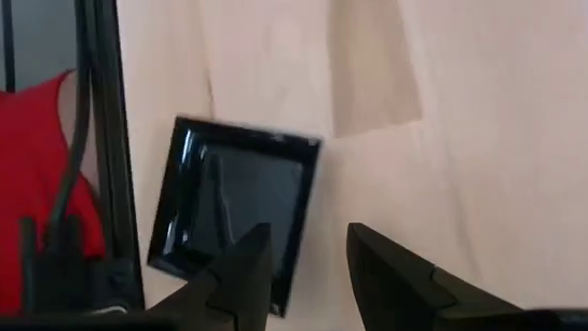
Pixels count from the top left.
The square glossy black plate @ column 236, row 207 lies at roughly 13.9 cm from the camera.
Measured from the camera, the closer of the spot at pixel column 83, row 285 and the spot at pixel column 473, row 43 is the spot at pixel column 473, row 43.
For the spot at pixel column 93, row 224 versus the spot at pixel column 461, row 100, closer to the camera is the spot at pixel column 461, row 100.
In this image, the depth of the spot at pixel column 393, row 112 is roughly 12.5 cm.
